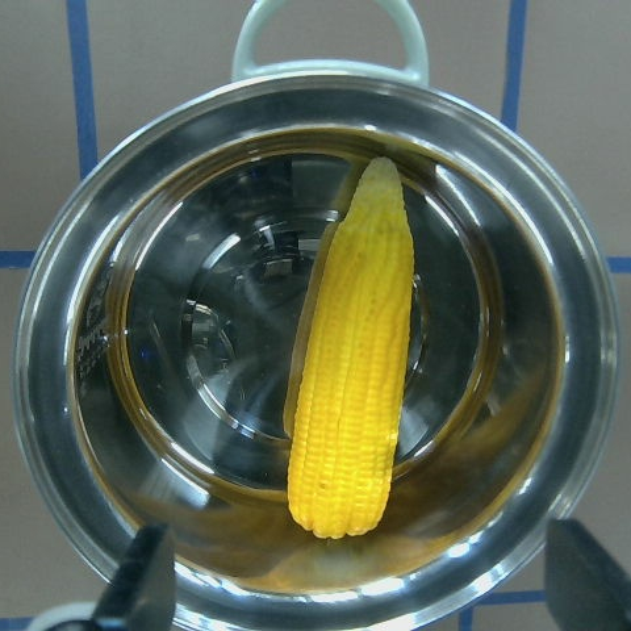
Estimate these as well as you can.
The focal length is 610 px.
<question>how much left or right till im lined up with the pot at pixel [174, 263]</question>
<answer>0.080m to the left</answer>
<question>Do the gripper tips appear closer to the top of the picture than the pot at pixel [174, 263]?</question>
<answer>no</answer>
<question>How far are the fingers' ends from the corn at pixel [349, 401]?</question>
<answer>~0.121m</answer>
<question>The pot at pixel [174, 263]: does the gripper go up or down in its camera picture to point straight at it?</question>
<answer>up</answer>
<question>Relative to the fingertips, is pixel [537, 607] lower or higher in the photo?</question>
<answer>lower</answer>
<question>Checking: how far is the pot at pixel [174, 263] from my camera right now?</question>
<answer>~0.307m</answer>
